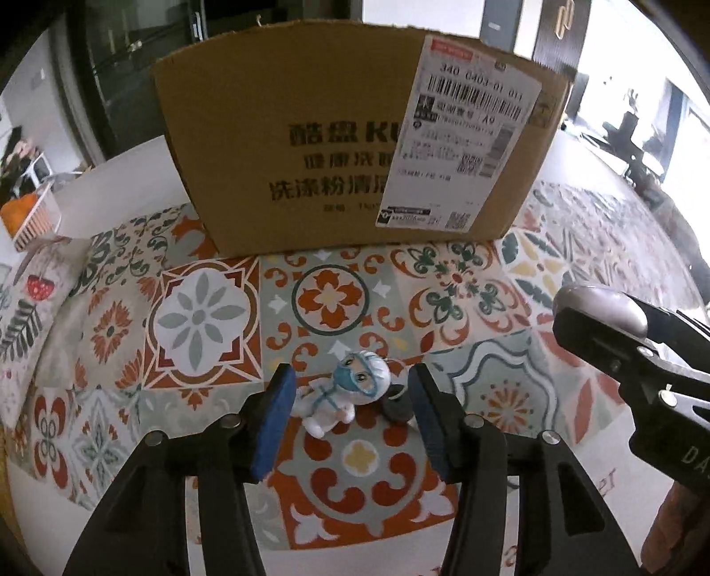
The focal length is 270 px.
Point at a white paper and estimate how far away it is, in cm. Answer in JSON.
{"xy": [469, 107], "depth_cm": 10.5}
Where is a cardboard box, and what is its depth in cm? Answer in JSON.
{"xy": [279, 118], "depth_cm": 10.6}
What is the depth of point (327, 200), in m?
0.155
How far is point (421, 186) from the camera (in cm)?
15.2
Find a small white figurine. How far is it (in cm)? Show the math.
Pixel: (360, 379)
Endpoints: (302, 420), (386, 363)
Apparent span = √((386 − 302)² + (420 − 363)²) = 102 px
Real span ≈ 4.8 cm
Depth = focal length × real span / apparent span = 270 × 4.8 / 102 = 12.7 cm
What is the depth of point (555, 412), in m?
0.133
